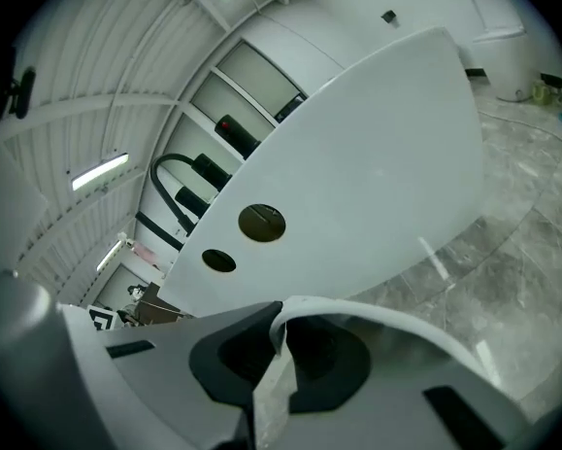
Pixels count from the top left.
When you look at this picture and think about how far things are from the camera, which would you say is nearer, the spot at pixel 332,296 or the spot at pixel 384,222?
spot at pixel 384,222
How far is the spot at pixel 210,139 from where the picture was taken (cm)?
279.5
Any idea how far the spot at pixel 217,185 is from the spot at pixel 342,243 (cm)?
33.0
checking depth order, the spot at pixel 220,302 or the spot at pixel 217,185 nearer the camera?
spot at pixel 217,185
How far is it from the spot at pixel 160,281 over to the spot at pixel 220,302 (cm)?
573.1
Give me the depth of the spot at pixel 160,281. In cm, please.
427.6
